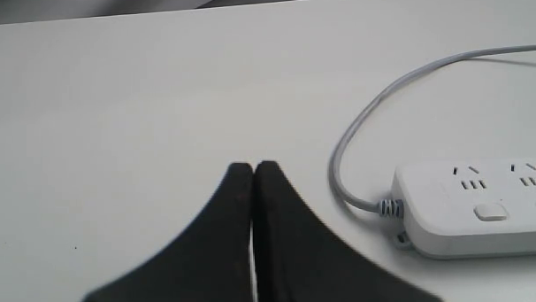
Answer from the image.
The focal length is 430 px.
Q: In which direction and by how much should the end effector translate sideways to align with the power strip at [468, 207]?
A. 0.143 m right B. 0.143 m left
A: A. 0.143 m right
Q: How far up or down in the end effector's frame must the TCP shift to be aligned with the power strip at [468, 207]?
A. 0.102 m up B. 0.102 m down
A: B. 0.102 m down
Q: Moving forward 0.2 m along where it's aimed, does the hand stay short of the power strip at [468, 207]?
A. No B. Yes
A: A. No
